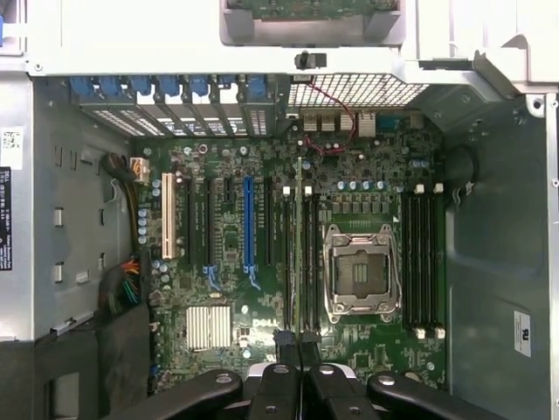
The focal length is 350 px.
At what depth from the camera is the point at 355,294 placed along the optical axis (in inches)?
14.03

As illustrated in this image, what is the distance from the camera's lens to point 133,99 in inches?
9.83

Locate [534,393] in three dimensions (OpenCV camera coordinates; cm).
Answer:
(17.4, 12.2, 23.2)

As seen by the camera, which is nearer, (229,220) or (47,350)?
(47,350)

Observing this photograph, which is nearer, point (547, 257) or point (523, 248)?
point (547, 257)

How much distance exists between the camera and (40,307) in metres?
0.217

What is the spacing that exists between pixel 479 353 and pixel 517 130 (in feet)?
0.634

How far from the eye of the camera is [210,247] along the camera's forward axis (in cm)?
35.4

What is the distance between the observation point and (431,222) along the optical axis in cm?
36.0

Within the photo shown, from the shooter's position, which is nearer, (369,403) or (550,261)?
(369,403)

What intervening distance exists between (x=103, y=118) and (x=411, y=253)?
0.319 meters

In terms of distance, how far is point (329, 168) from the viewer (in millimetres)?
361

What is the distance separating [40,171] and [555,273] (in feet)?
1.095

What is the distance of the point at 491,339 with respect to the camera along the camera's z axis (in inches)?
11.33

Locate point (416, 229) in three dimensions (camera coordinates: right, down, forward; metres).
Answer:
(0.144, 0.016, 0.360)

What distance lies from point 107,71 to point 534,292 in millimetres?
313

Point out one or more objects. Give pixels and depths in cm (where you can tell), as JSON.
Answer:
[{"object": "CPU socket", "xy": [360, 271], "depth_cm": 35.7}, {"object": "ram", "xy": [298, 241]}]

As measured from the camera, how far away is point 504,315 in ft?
0.886
